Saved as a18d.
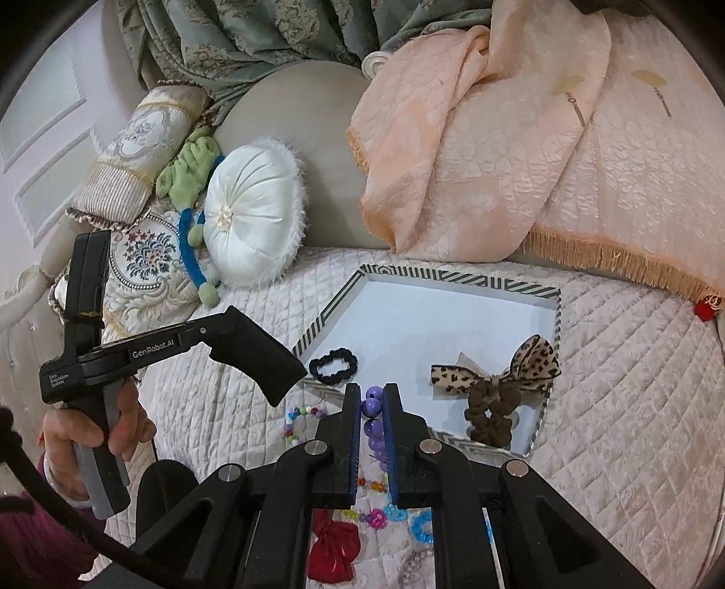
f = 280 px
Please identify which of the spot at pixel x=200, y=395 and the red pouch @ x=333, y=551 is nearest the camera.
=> The red pouch @ x=333, y=551.
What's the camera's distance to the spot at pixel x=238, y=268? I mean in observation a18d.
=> Approx. 0.630 metres.
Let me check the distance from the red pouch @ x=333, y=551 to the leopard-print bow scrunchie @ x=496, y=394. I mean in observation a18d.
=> Approx. 0.225 metres.
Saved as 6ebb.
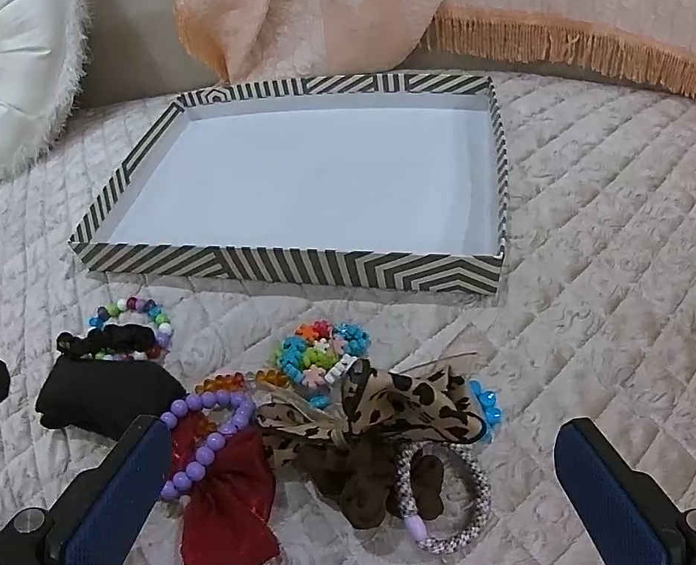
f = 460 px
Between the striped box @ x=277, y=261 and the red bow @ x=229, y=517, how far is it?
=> Approx. 0.158 metres.
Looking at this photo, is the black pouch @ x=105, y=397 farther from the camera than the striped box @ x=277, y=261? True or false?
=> False.
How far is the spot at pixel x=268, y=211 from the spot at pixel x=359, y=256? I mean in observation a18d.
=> Approx. 0.228 metres.
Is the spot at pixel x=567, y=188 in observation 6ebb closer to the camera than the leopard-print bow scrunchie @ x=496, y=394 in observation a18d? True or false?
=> False.
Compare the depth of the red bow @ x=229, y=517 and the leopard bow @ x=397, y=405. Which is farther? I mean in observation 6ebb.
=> The red bow.
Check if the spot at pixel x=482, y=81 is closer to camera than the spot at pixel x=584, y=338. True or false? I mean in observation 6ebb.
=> False.
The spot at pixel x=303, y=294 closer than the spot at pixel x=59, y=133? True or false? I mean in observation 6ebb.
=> True.
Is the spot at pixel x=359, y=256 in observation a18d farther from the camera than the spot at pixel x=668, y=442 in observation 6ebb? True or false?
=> True.
